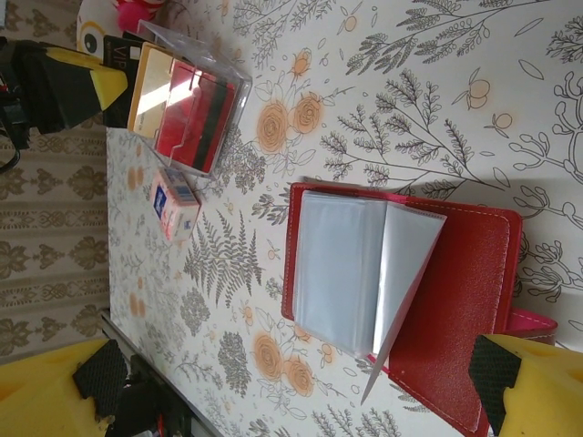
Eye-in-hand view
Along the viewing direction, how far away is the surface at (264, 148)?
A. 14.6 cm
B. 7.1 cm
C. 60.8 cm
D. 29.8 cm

D

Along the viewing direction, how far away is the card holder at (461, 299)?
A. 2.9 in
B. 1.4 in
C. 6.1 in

C

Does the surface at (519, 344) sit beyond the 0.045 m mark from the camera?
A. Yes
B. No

A

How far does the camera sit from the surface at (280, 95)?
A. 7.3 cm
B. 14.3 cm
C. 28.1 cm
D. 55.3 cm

C

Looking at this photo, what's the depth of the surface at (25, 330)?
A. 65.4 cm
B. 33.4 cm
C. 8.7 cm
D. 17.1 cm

A

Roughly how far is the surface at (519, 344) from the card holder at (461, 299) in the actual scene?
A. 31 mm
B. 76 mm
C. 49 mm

B

